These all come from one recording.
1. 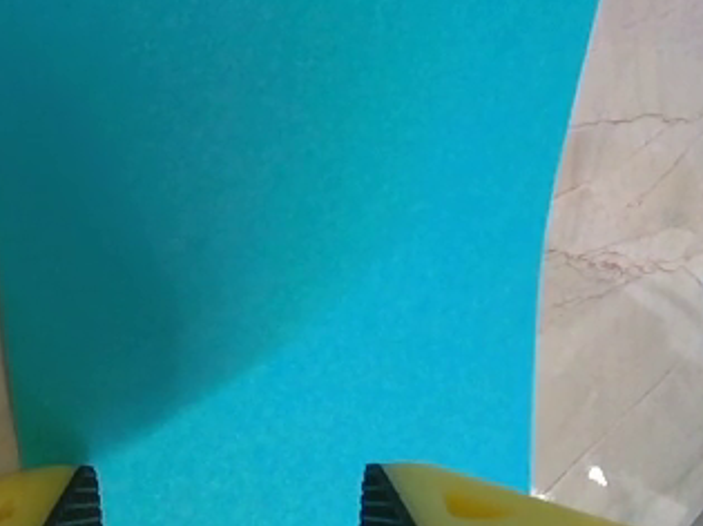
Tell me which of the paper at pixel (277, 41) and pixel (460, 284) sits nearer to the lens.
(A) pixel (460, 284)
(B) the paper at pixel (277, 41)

B

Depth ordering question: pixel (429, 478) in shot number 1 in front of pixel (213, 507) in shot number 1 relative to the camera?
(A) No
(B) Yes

B

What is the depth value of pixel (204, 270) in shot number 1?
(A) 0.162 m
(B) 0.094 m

B

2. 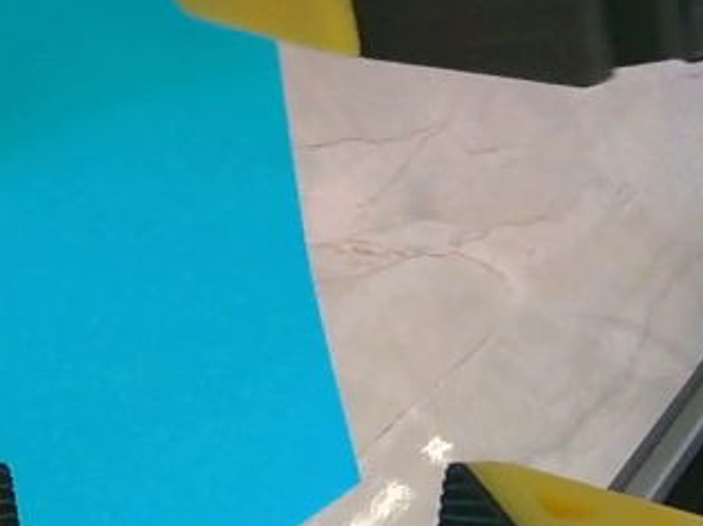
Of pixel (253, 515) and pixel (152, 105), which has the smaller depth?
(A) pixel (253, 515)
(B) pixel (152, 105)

B

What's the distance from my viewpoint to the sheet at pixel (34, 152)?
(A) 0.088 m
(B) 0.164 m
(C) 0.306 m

B

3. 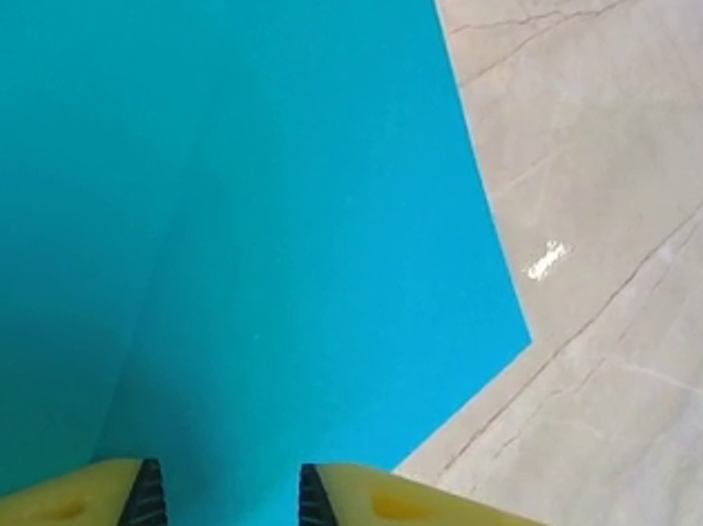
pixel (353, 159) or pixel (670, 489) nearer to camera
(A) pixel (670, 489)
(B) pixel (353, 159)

B

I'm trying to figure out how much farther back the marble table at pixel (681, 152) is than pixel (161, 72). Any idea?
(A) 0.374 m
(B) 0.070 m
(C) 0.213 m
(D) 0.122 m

B

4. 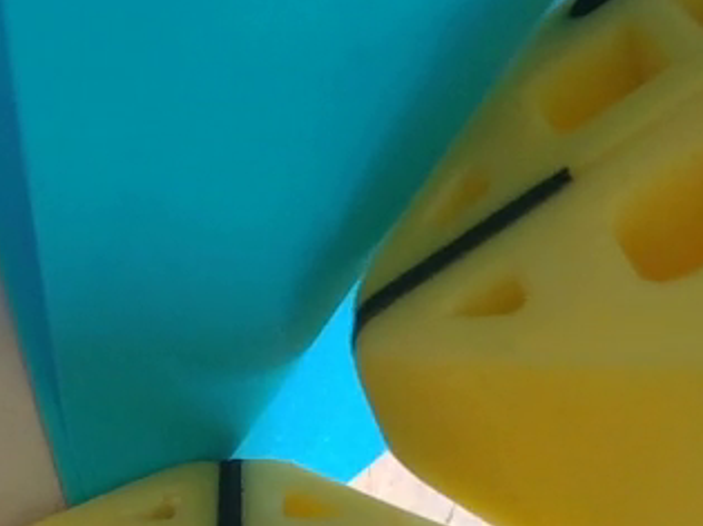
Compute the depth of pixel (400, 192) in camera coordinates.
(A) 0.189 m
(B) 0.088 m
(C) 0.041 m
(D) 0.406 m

B

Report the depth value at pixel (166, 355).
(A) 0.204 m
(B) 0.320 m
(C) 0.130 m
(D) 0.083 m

D

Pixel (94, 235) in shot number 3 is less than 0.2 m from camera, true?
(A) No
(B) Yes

B

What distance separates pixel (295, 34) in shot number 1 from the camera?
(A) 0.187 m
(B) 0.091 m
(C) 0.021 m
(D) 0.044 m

B

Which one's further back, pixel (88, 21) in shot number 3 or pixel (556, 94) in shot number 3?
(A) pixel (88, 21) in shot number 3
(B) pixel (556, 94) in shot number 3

B

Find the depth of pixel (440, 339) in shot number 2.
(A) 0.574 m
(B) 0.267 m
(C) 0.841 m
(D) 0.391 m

B

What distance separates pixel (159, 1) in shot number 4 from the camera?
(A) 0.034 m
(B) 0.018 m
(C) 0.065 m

C

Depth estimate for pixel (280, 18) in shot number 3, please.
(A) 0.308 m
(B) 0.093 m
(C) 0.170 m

B

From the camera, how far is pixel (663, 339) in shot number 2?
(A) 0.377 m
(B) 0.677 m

A

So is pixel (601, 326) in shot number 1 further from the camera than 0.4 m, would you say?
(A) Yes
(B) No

B

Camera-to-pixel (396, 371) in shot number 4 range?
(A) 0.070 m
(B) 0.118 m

A

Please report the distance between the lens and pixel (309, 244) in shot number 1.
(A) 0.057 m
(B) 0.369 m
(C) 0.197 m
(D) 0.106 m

D

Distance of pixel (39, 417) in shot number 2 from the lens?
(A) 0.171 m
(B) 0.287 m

A

